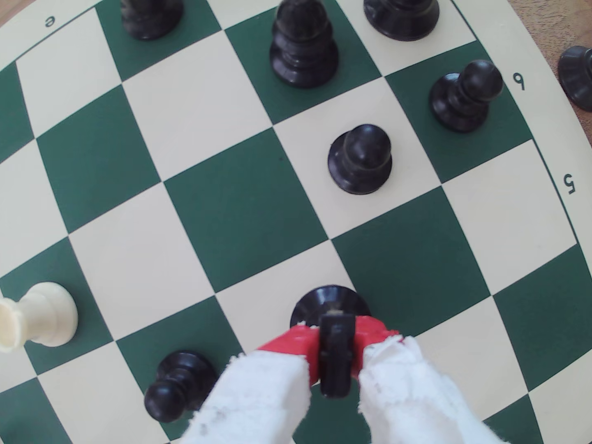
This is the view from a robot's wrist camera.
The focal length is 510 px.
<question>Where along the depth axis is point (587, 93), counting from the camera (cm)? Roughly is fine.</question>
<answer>14 centimeters</answer>
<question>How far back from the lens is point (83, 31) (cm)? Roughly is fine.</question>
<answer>15 centimeters</answer>
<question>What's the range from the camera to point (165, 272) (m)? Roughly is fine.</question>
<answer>0.15 meters</answer>
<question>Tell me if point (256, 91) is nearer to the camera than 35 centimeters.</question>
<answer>Yes</answer>
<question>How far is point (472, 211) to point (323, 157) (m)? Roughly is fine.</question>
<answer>0.05 meters</answer>
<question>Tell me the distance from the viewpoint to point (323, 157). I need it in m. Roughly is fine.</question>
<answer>0.15 meters</answer>
